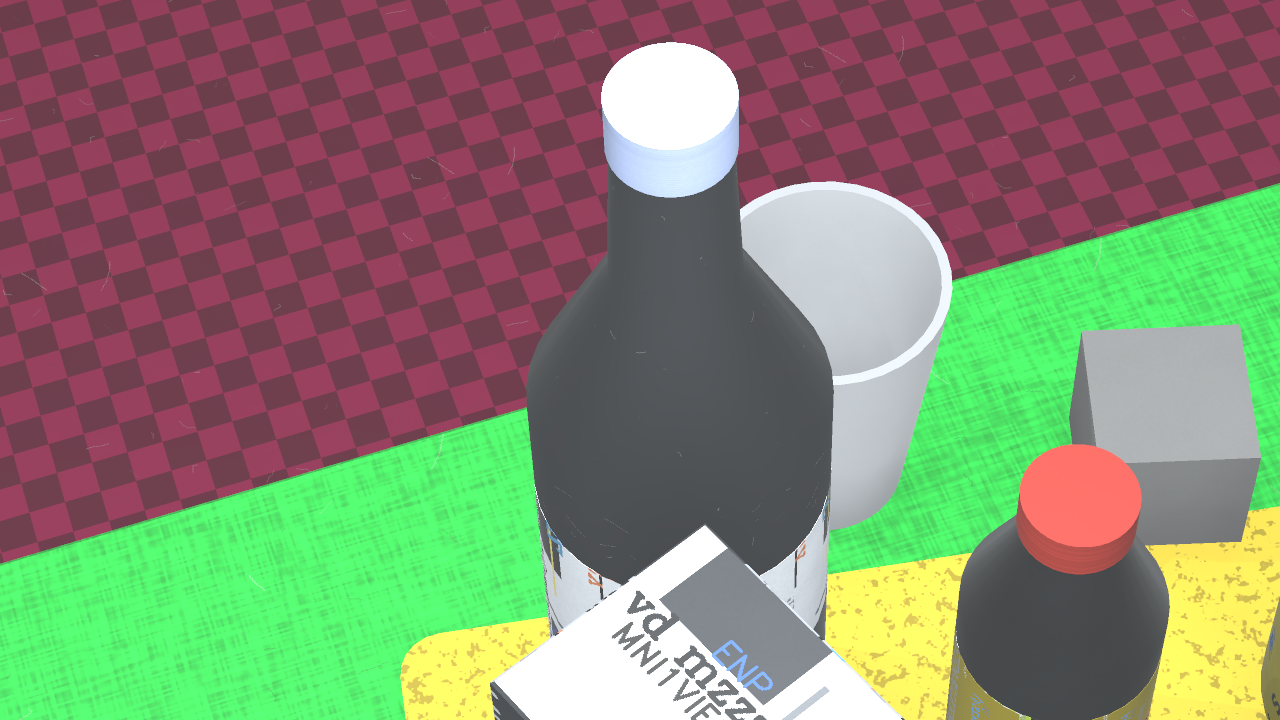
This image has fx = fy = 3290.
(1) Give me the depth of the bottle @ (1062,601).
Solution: Roughly 82.4cm.
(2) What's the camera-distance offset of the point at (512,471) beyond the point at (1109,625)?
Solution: Roughly 19.4cm.
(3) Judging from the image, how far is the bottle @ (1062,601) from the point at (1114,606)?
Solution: Roughly 1.4cm.
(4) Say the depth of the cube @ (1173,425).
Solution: Roughly 96.6cm.
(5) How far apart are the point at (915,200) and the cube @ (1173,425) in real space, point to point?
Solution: Roughly 118.5cm.
